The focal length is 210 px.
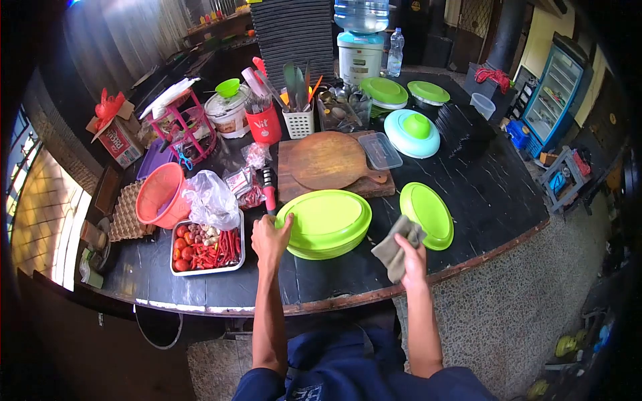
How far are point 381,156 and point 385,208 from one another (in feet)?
0.614

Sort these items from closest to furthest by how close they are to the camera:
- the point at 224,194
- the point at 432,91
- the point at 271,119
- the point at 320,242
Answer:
the point at 320,242
the point at 224,194
the point at 271,119
the point at 432,91

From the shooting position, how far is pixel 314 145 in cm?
71.3

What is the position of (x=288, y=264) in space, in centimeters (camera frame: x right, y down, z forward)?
(-9.8, 18.6, 56.0)

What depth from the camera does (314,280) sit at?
527 mm

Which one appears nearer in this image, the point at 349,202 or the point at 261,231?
the point at 261,231

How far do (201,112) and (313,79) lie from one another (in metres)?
0.500

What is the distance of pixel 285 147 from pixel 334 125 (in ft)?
0.693

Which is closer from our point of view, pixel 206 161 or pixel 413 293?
pixel 413 293

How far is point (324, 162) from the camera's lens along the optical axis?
2.191ft

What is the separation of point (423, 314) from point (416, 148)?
560 mm

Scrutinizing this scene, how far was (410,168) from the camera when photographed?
2.292 feet

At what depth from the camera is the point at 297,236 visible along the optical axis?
48.2 cm

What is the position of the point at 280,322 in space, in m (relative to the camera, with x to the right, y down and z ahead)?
(-0.091, 0.264, 0.374)

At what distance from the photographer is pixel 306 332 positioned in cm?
47.3

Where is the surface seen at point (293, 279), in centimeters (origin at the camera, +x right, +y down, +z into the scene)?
(-8.1, 22.1, 53.3)

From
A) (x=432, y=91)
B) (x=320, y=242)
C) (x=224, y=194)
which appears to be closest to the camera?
(x=320, y=242)

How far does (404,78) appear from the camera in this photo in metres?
1.063

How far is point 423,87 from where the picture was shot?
2.657 feet

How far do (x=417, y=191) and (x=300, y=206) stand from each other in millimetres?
378

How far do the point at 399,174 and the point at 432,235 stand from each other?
0.253m

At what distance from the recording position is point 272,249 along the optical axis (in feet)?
1.345

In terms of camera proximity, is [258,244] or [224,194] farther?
[224,194]
